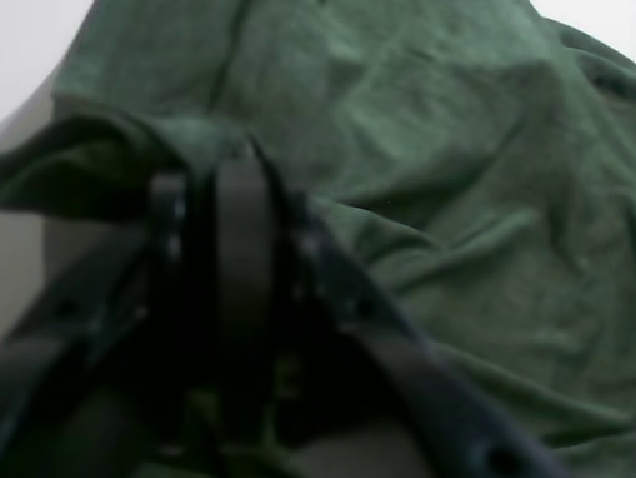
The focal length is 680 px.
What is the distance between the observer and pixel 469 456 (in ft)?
0.215

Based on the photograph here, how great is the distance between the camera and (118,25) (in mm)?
267

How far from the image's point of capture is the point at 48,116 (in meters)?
0.253

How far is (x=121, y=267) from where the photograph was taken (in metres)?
0.091

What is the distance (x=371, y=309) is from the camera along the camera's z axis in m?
0.087

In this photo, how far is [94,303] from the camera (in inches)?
3.27

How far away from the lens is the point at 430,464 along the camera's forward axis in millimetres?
65
